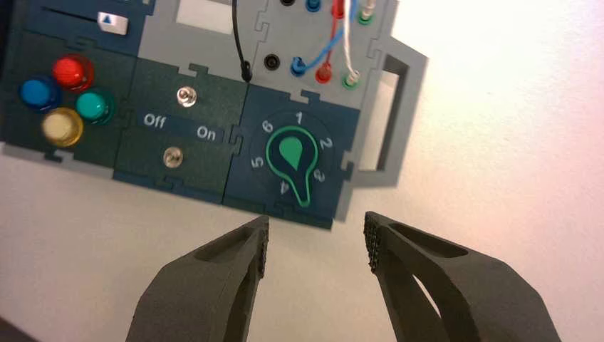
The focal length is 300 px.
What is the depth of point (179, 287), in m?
0.072
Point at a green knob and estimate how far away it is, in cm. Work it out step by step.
Location: (293, 158)
Edges: (270, 166), (315, 166)
Size in pixels = 315 − 270 = 45 px
Actual size ≈ 3.6 cm
Depth = focal length × actual size / size in pixels = 300 × 3.6 / 45 = 24.0 cm
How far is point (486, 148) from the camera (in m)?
0.352
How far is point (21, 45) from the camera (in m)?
0.259
